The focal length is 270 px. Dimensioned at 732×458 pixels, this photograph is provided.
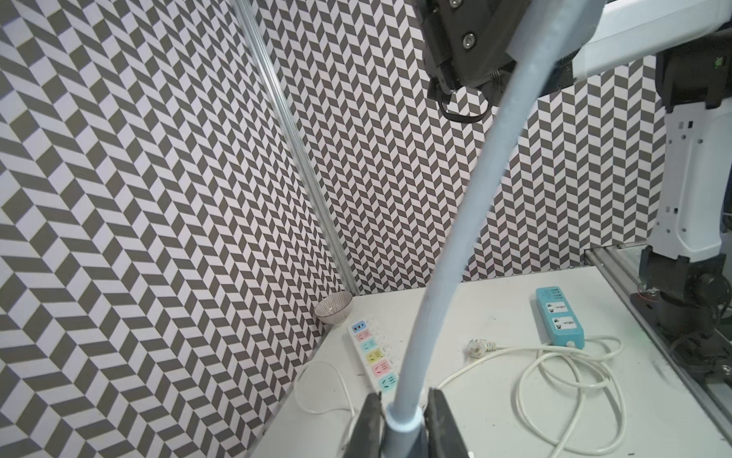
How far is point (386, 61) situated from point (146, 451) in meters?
0.801

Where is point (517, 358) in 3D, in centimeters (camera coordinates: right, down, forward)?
(27.2, 21.9, 46.5)

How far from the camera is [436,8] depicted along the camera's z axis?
171 mm

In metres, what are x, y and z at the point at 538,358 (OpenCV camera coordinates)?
(0.298, 0.209, 0.442)

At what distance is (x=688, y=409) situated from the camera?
1.030 ft

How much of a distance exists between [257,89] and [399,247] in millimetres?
553

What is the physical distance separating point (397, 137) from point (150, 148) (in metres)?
0.511

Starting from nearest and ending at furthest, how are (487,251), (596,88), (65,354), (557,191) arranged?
(65,354) → (596,88) → (557,191) → (487,251)

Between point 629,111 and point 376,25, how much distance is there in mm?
573

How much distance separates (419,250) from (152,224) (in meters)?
0.630

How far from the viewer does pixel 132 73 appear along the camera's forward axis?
0.462 m

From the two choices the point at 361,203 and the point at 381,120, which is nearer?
the point at 381,120

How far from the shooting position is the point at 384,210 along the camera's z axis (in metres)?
0.812

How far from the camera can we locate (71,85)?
394 millimetres

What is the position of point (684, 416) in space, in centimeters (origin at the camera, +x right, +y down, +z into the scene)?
(40.9, 22.5, 31.0)

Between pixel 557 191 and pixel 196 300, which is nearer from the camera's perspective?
pixel 196 300

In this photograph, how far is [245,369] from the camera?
1.814ft

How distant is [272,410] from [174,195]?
44.9 cm

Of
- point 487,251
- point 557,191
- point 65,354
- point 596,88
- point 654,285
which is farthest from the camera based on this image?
point 487,251

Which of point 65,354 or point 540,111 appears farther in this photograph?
point 540,111

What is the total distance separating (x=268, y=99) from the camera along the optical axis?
0.746 m

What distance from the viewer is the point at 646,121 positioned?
0.545m

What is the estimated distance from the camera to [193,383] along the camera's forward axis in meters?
0.462
